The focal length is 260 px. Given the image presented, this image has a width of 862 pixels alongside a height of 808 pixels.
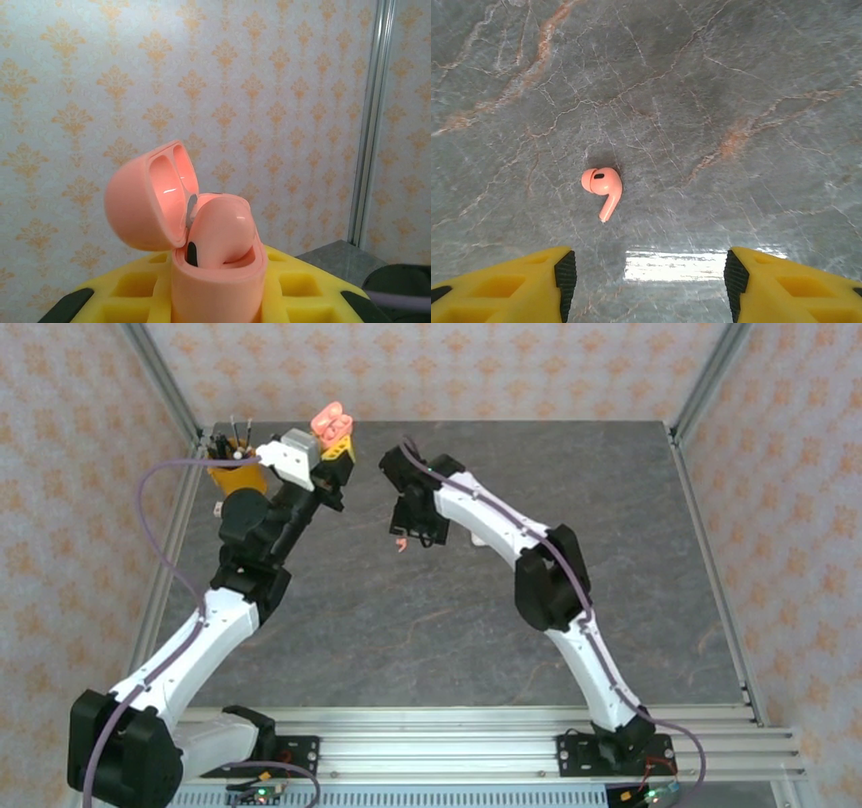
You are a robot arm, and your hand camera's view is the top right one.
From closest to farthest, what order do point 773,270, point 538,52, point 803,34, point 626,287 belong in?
point 773,270 → point 803,34 → point 538,52 → point 626,287

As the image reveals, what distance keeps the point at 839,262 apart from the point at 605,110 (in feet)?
0.490

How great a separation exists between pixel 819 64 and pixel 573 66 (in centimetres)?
12.1

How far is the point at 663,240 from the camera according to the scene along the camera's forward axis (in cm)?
15.4

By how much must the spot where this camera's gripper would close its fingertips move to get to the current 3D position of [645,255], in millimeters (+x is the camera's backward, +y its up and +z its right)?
(-65, -23, -2)

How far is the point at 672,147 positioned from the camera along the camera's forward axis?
0.141 meters

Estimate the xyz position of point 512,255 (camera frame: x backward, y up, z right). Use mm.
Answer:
(-177, -65, -93)

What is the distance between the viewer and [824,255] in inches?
5.46

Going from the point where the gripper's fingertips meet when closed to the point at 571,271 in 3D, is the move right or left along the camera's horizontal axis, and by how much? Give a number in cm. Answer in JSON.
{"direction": "left", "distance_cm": 2.7}

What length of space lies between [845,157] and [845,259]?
2.17 inches

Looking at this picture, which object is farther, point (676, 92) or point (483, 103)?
point (483, 103)

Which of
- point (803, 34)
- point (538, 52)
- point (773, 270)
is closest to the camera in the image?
point (773, 270)

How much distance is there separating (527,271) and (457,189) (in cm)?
14.0

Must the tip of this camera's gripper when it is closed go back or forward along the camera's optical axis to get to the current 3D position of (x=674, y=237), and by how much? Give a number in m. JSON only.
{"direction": "forward", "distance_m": 0.059}

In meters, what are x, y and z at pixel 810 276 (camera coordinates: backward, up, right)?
(-0.069, -0.031, 0.042)

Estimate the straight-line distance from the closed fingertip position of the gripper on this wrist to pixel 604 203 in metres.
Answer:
0.068

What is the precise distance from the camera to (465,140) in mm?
164

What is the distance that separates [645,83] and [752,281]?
0.102 m

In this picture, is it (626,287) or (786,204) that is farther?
(626,287)

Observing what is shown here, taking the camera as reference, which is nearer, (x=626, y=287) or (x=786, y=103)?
(x=786, y=103)

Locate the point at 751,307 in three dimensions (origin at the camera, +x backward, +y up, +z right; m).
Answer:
(-0.071, -0.040, 0.028)

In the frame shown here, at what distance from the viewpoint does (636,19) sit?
13.0cm

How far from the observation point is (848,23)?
0.115 metres

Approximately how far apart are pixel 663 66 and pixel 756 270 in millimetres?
101

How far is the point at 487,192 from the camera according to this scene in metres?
0.170

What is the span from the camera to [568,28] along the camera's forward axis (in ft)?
0.450

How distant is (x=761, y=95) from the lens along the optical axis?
0.418ft
